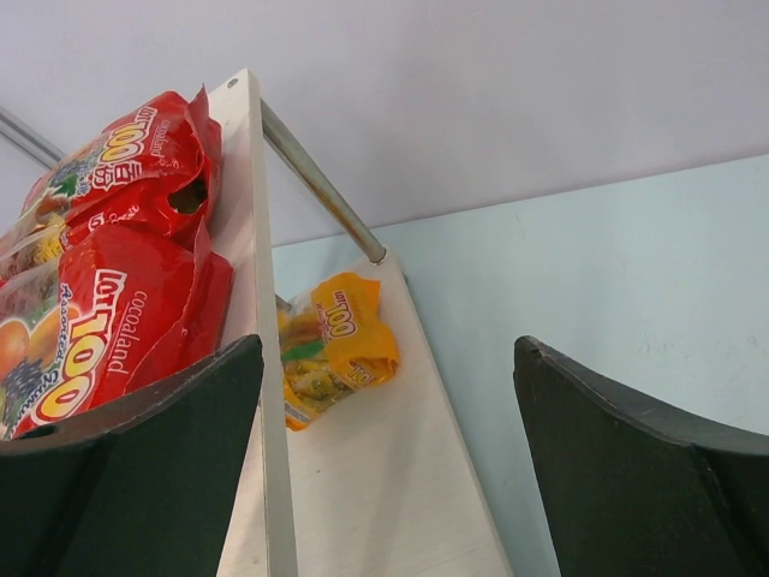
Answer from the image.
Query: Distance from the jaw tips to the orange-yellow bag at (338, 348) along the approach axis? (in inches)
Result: 7.3 inches
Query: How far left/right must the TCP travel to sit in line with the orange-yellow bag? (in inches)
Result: left 2.1 inches
